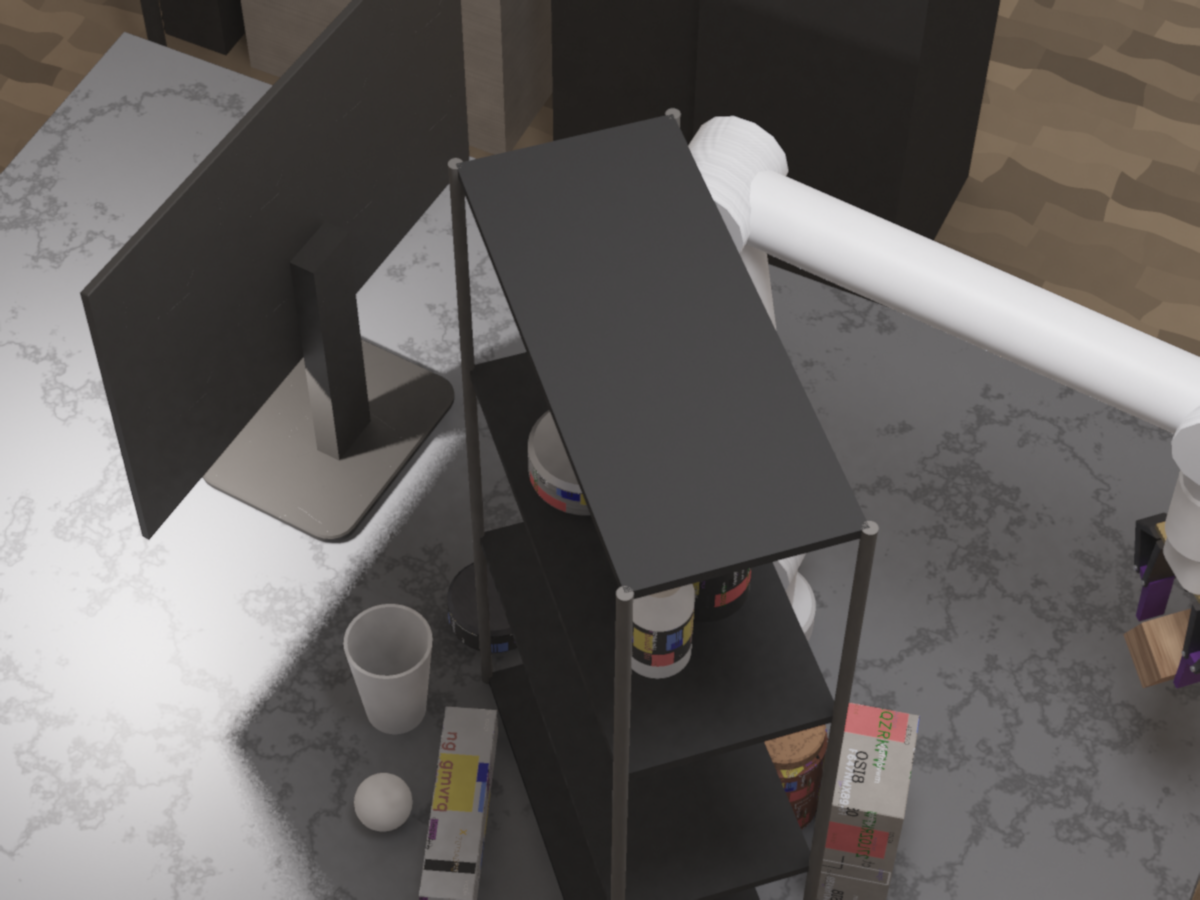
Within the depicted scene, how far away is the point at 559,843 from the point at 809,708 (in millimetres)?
487

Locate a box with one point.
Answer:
(868, 804)

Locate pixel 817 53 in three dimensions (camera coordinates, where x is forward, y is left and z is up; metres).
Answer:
(3.219, -0.289, 0.526)

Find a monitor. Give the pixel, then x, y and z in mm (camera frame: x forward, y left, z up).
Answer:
(288, 284), at (2116, 272, 144)

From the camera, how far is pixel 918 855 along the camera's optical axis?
2.068m

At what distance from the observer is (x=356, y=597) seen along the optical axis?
2224mm

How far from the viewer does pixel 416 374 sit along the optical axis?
2369 mm

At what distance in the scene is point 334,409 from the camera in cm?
224.7

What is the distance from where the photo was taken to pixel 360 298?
244.0 cm

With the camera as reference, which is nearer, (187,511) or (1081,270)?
(187,511)

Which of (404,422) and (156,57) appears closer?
(404,422)

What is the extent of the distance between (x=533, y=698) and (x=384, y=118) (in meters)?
0.531

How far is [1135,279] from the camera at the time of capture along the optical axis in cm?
370.1

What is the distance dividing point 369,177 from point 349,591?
379mm

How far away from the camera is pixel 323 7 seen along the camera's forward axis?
376.9 cm

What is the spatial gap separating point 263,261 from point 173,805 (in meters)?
0.476

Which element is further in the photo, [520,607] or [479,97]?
[479,97]

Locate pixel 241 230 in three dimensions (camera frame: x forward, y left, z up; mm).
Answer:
(1998, 295, 181)

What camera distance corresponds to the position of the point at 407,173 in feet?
7.350
